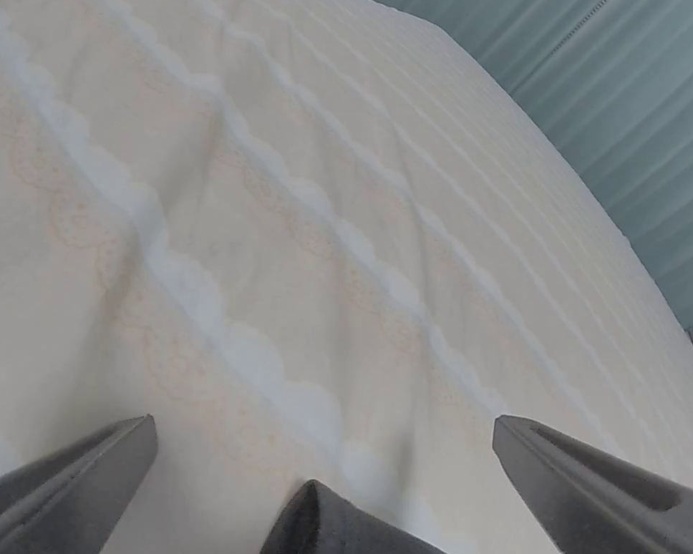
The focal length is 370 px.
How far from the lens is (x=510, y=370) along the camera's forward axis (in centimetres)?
19.8

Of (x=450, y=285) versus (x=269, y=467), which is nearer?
(x=269, y=467)

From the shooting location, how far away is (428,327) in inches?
6.80

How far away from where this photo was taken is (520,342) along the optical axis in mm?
221

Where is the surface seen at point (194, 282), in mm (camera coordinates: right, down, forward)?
(-49, 2, 113)

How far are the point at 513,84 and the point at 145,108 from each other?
1.469m

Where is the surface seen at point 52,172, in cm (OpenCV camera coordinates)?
(-9.6, -3.3, 9.8)

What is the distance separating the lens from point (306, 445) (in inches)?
4.31

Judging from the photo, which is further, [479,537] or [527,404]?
[527,404]

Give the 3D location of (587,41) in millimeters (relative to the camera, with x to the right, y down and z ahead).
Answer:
(873, -814, 1032)

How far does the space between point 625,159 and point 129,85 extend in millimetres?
1571

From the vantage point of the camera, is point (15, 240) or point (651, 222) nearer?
point (15, 240)

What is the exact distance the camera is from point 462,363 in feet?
0.576

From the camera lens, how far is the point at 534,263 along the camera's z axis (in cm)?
30.8

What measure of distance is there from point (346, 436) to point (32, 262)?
0.359 feet

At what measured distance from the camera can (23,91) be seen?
10.1 centimetres

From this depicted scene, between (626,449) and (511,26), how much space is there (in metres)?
1.437

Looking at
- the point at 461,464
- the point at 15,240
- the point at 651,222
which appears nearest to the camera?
the point at 15,240

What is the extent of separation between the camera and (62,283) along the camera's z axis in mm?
86

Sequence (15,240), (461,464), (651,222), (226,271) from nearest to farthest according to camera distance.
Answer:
1. (15,240)
2. (226,271)
3. (461,464)
4. (651,222)

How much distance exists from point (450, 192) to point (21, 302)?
0.871 feet

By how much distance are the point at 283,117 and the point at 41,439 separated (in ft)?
0.606

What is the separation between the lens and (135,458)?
0.076m
